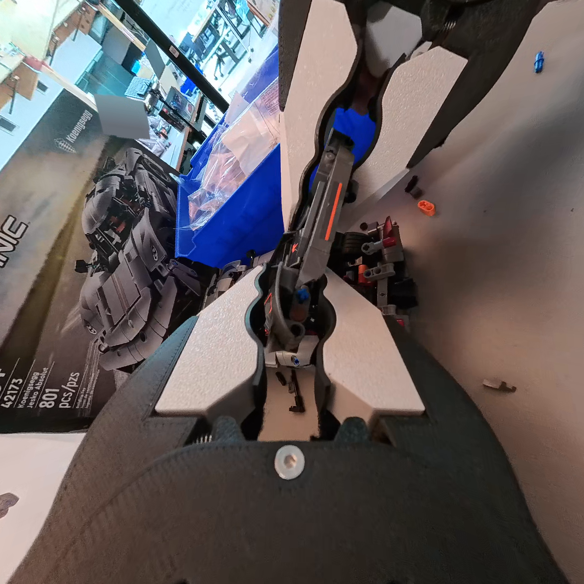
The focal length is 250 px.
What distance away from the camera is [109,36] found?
4.690 metres

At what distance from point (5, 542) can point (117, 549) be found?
15.1 centimetres

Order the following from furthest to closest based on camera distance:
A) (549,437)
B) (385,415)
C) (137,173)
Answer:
1. (137,173)
2. (549,437)
3. (385,415)

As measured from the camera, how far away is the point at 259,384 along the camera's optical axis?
2.84 inches

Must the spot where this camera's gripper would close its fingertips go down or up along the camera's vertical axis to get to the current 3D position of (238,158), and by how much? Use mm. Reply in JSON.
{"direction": "up", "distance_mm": 125}

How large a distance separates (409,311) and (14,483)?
0.905 feet

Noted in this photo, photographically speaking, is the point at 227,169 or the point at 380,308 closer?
the point at 380,308

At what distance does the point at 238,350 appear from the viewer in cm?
7.9

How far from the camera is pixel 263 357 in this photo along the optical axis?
7.6 cm

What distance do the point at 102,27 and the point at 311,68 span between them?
25.215 ft

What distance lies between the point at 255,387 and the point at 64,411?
0.272 meters

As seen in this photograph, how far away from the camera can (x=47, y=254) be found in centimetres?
25.3

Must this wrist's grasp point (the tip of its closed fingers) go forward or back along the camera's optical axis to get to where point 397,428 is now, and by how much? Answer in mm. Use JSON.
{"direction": "back", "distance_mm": 93}

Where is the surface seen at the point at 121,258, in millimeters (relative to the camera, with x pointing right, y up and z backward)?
(-214, 41, -308)

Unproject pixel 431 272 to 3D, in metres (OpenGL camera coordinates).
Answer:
(0.116, 0.016, -0.203)

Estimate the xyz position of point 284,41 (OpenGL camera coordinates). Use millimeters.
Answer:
(-3, 110, -107)

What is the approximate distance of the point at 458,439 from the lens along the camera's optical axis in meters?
0.056

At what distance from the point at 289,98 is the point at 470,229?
0.557 ft

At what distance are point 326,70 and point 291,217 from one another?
0.067 metres

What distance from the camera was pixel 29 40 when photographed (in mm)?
4150

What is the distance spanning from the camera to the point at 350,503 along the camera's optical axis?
4.4 cm

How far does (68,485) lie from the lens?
4.9 cm

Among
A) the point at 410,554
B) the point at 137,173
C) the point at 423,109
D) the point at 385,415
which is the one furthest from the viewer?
the point at 137,173

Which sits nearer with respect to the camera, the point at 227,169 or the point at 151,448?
the point at 151,448

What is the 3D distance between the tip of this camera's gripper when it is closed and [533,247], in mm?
165

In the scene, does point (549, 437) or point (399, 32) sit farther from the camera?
point (549, 437)

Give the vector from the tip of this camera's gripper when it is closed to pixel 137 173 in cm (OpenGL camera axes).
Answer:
(-22.7, 15.9, -20.9)
